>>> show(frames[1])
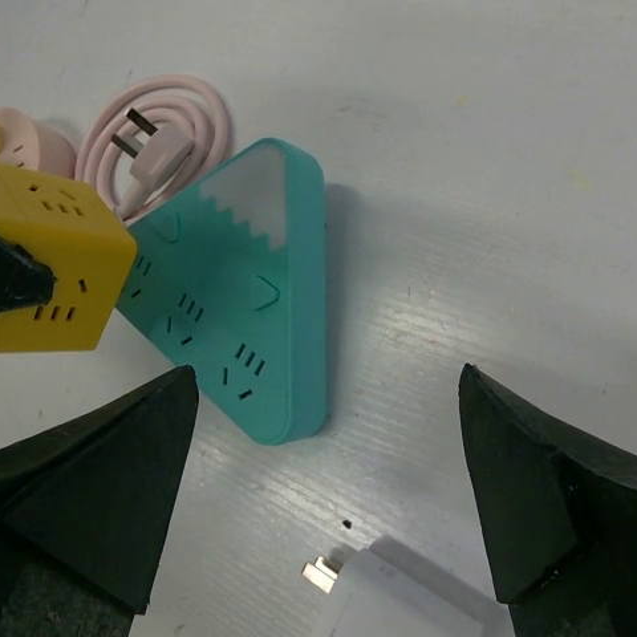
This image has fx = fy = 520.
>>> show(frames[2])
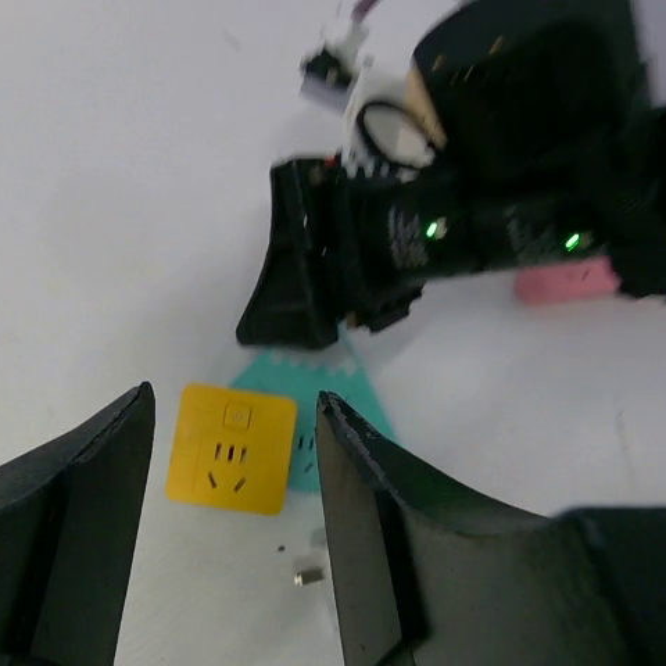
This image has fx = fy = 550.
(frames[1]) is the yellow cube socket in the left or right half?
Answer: left
